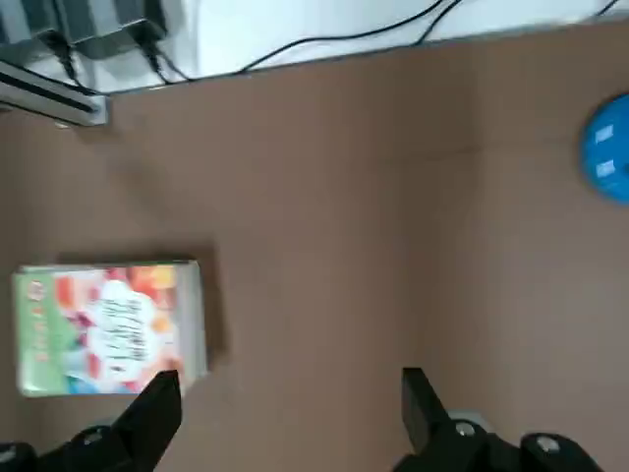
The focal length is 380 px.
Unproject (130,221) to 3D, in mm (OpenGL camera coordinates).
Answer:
(-270, 23, -552)

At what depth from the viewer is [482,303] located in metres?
0.490

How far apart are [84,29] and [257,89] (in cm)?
23.6

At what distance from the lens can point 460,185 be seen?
48.3 centimetres

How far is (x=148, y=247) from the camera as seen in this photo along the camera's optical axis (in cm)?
55.1

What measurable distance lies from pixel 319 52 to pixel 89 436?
1.650ft

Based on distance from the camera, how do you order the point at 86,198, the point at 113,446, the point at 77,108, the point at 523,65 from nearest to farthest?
1. the point at 113,446
2. the point at 523,65
3. the point at 77,108
4. the point at 86,198

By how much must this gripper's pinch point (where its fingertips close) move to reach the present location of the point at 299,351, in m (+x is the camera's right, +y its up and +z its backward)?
(-0.014, -0.104, -0.375)

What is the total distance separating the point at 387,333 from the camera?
0.511m

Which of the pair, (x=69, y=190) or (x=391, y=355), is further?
(x=69, y=190)

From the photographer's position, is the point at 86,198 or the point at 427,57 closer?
the point at 427,57

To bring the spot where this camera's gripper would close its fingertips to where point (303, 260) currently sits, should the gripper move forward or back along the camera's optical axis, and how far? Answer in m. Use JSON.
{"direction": "forward", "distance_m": 0.364}

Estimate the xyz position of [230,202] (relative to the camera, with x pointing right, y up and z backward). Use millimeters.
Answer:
(-118, 50, -529)

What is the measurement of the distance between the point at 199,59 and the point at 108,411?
543mm

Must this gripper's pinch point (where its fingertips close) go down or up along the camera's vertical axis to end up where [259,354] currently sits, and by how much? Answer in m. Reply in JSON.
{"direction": "down", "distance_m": 0.111}

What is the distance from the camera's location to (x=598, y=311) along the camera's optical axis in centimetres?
47.1

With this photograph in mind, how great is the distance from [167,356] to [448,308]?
0.375 meters

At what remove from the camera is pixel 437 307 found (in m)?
0.499

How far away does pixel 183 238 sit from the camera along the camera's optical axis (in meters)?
0.543

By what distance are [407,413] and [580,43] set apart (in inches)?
20.47

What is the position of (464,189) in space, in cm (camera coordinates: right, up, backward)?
(18.9, 6.2, -48.2)

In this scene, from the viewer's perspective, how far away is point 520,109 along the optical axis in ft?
1.530

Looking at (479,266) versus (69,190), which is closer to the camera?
(479,266)

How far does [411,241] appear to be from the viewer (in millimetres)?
497

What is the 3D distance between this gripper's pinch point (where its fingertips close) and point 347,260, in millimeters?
360

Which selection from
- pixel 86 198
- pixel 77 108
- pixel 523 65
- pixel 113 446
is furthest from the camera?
pixel 86 198

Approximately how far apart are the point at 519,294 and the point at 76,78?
0.680 metres
